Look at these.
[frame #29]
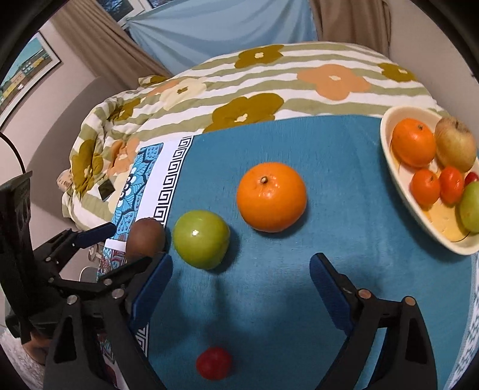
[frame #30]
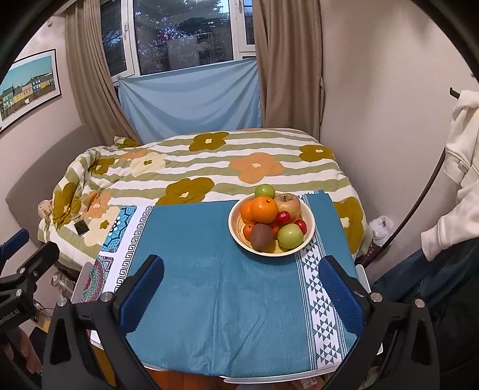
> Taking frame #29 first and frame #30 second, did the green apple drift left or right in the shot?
right
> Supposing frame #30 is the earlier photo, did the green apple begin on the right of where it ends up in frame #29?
yes
